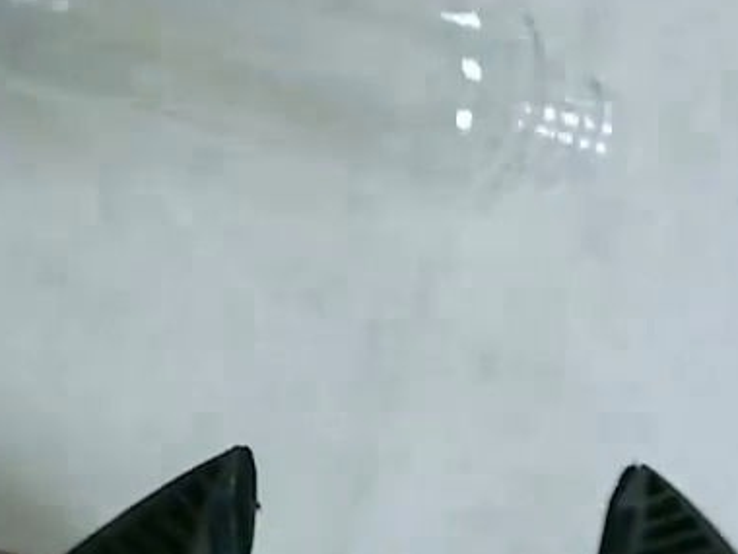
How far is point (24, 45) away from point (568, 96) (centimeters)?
Close to 11.4 cm.
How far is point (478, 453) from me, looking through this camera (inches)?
Around 8.6 in.
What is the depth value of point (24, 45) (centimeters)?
Close to 18.1 cm.
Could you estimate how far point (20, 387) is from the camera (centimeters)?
I'd estimate 20.6 cm.
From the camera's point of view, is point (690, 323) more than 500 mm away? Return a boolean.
false
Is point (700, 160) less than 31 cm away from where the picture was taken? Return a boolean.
true
